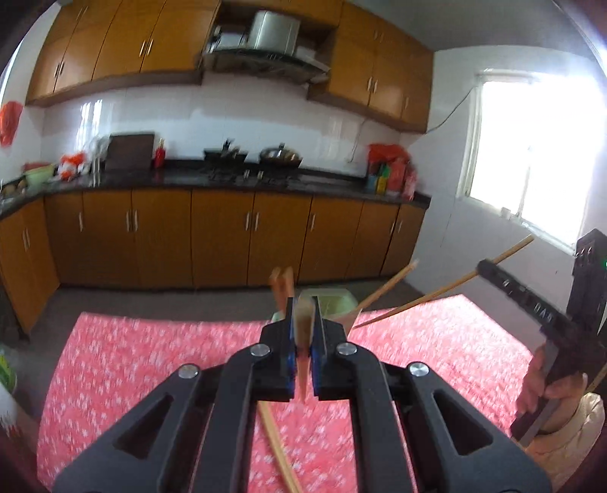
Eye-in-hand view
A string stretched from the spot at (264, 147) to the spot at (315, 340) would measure 190.1 cm.
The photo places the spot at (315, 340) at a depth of 8.5 cm.
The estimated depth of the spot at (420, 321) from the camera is 58.3 cm.
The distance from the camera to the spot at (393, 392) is 6.3 cm.
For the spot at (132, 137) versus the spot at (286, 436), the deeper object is the spot at (132, 137).
